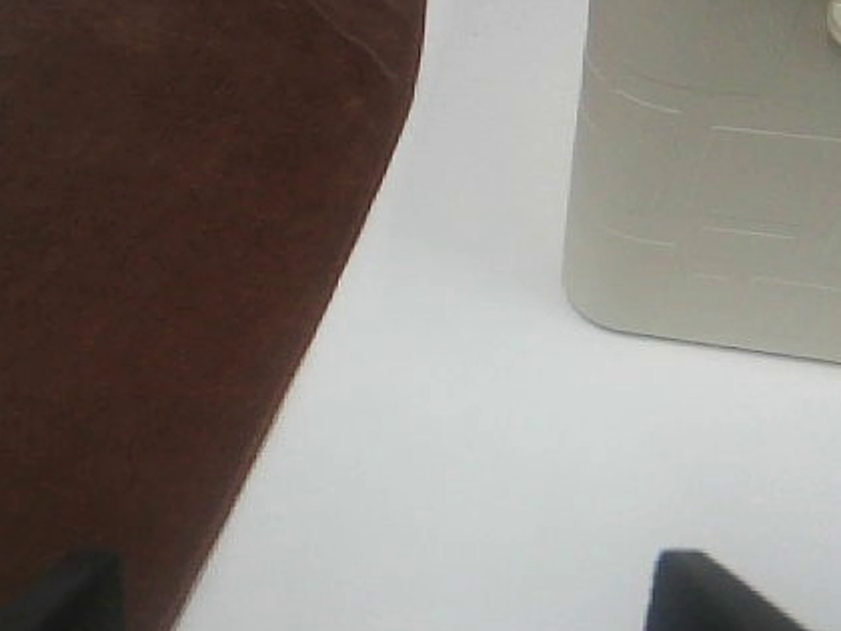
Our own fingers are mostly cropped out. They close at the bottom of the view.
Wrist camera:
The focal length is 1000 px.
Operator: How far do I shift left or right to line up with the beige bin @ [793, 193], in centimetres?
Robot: I'd say 16 centimetres right.
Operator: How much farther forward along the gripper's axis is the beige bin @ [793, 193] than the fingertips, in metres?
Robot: About 0.27 metres along the axis.
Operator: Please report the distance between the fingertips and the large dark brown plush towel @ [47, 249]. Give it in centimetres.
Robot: Approximately 42 centimetres.
